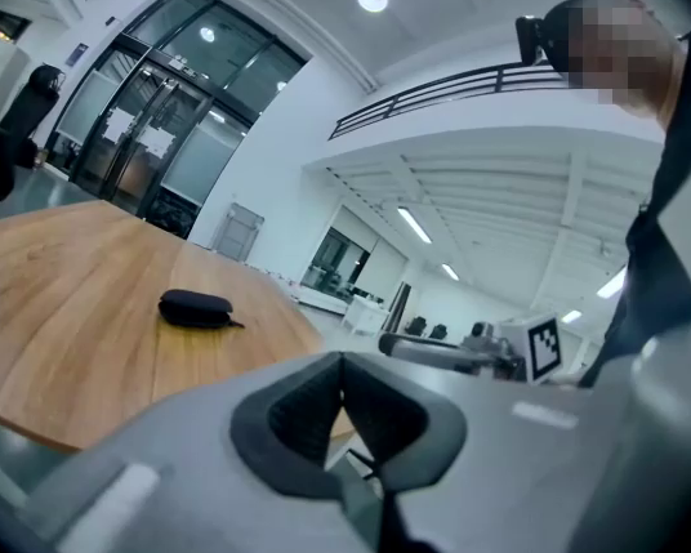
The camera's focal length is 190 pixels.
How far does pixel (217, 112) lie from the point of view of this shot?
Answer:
2162 mm
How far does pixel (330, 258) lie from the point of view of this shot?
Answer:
4294 mm
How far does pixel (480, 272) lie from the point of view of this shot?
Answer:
3705 mm
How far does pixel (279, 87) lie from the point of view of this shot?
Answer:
2429 mm
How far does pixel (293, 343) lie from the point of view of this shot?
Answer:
515 mm
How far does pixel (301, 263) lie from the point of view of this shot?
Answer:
3646 mm
